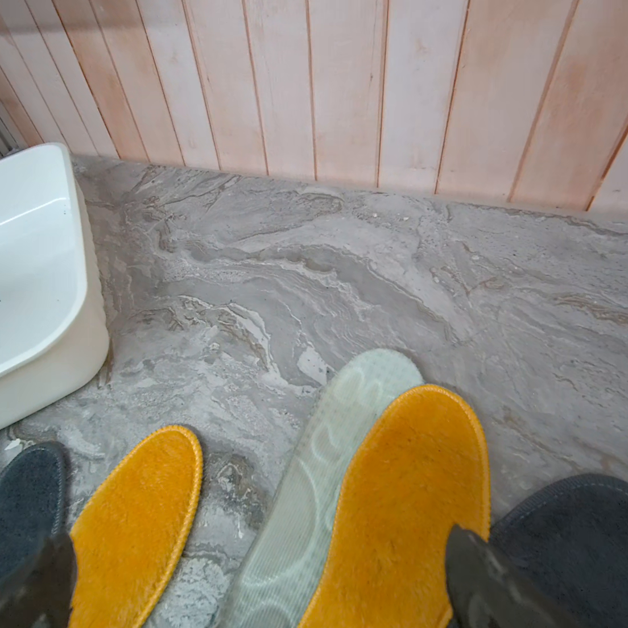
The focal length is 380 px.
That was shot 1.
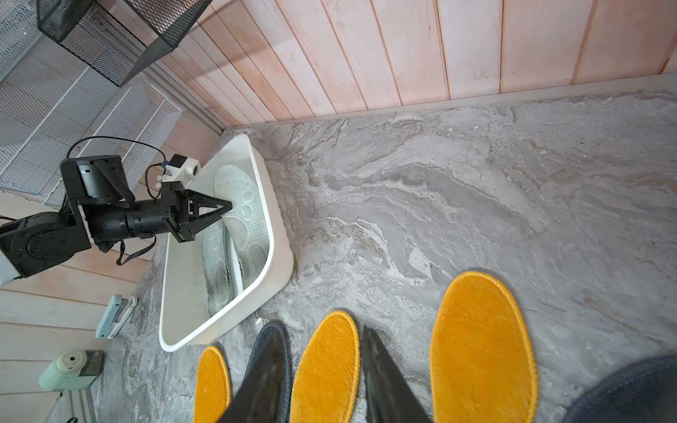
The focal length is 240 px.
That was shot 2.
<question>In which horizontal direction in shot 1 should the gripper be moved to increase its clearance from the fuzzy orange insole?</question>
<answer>right</answer>
